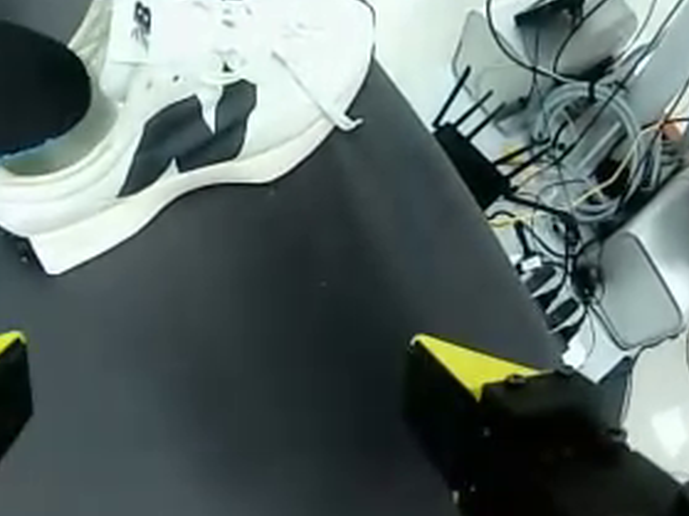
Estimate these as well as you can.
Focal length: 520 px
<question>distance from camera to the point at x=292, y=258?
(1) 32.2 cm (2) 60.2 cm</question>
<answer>(1)</answer>
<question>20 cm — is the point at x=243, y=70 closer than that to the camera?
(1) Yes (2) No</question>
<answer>(2)</answer>
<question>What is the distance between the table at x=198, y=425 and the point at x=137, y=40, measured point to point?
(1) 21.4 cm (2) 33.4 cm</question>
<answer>(1)</answer>
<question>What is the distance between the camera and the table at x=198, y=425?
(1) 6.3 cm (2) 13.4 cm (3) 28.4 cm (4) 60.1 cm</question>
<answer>(3)</answer>
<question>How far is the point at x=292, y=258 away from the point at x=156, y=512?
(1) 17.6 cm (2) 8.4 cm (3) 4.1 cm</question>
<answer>(1)</answer>
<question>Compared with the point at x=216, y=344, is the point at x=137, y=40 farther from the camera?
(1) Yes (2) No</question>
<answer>(2)</answer>
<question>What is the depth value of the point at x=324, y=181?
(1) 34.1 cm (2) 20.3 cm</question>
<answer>(1)</answer>
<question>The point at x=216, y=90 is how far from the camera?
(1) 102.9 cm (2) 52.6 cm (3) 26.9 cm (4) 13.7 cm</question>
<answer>(3)</answer>
